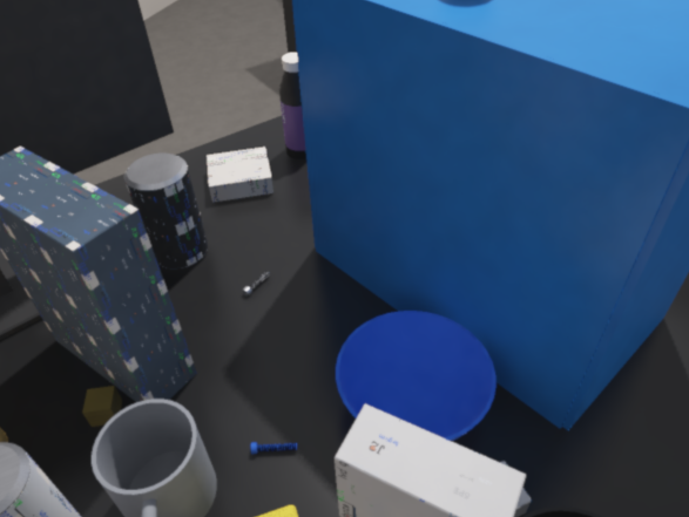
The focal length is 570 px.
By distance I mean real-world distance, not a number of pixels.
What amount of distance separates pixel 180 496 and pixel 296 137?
515 mm

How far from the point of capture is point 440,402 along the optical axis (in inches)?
20.49

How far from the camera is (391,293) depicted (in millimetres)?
599

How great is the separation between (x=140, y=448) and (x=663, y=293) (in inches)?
18.21

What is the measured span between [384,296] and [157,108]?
343 millimetres

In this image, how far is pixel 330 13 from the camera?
0.45m

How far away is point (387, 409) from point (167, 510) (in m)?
0.20

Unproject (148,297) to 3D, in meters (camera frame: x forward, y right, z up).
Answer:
(0.458, -0.158, -0.031)

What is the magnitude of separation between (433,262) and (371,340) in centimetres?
9.7

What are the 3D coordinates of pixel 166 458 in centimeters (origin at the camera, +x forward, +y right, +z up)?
(48.9, -15.3, -17.3)

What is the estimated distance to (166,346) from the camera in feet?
1.64

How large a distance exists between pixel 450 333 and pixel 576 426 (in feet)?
0.44

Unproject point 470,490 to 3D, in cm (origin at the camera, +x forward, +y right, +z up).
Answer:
(27.9, 6.1, -11.4)

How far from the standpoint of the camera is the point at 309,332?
0.59 metres

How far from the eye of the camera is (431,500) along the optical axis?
277 mm

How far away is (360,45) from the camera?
44.5cm

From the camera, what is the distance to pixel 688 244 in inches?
17.66

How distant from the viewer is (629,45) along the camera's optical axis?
0.35m
